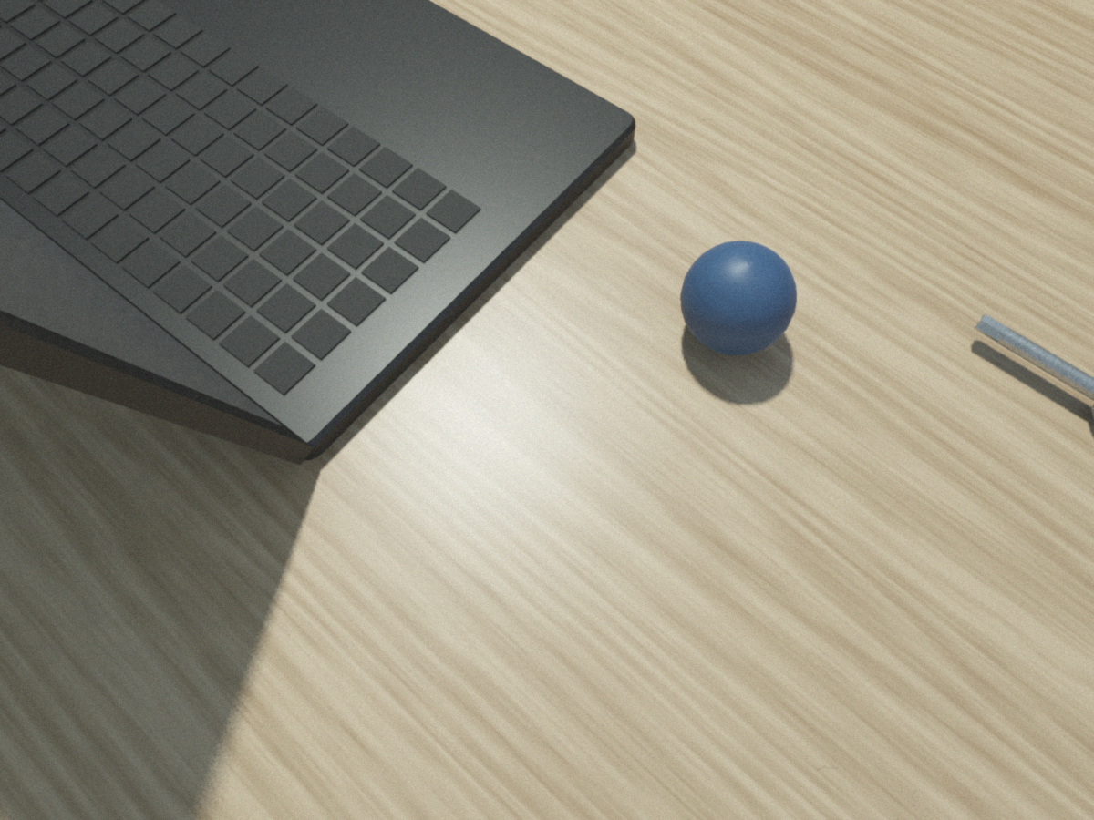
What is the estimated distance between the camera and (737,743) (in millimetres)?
268

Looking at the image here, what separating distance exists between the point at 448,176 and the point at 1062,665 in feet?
0.95

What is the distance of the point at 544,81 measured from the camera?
1.257 feet

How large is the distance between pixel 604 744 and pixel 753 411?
133 millimetres

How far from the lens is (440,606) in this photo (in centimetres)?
28.7

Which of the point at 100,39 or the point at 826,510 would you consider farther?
the point at 100,39

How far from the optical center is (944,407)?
322 mm

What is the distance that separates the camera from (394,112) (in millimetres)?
374

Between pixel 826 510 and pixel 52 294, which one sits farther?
pixel 826 510

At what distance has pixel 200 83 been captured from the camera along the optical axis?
1.247ft

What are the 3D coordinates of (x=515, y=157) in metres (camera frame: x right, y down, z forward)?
(-0.013, -0.108, 0.363)

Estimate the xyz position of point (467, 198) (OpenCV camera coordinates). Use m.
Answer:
(-0.033, -0.088, 0.352)

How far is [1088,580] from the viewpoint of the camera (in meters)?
0.29

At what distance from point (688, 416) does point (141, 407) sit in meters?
0.19

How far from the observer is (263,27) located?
398mm

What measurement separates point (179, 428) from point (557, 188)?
17.8cm

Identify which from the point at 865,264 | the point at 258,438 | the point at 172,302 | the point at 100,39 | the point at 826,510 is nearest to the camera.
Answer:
the point at 258,438
